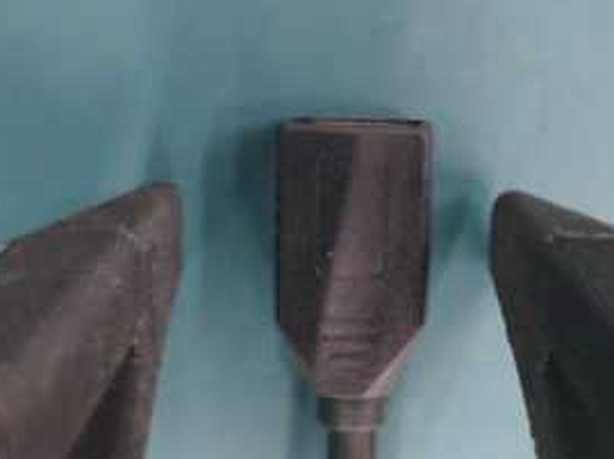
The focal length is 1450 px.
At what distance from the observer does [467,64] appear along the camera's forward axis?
0.157 meters

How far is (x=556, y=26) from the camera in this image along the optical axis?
0.157 metres

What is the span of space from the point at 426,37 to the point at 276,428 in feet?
0.154

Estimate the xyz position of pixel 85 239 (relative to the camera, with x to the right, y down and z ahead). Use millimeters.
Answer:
(-19, 1, 124)

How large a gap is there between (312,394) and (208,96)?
0.036 meters

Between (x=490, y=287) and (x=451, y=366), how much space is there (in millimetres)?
10

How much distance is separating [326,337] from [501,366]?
0.026 meters

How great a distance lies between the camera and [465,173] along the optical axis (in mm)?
160

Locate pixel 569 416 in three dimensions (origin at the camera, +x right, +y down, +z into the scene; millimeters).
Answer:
(24, 17, 135)

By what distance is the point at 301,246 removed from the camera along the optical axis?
0.486 feet

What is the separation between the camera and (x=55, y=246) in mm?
120

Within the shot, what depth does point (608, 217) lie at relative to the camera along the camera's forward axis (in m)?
0.163

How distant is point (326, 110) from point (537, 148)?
24 millimetres

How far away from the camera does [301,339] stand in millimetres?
150

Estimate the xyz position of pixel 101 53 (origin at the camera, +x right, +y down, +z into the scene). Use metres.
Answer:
(-0.022, -0.019, 0.154)

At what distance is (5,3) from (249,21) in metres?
0.026

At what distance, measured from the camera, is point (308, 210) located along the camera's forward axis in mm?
147

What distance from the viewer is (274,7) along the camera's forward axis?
0.154 metres
